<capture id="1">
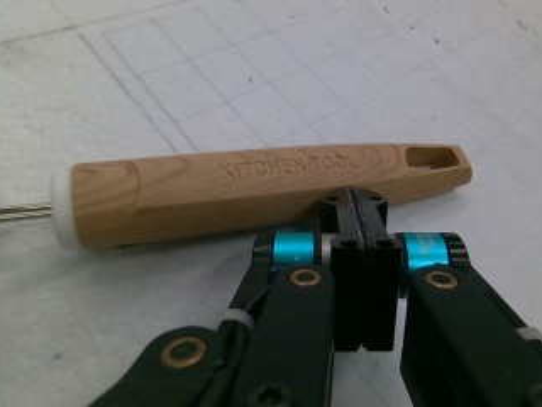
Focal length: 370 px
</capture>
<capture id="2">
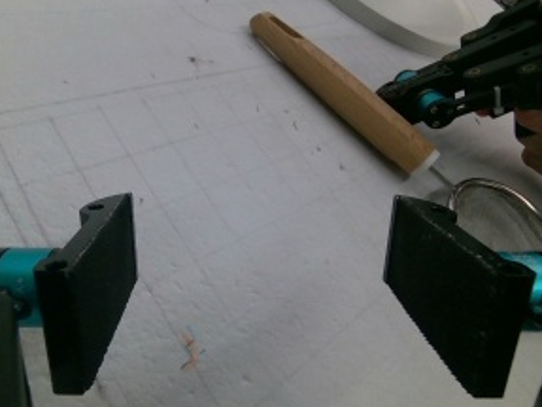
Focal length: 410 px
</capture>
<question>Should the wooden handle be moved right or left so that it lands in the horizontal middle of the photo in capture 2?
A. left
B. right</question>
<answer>A</answer>
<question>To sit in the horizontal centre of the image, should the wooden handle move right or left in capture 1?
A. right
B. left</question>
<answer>A</answer>
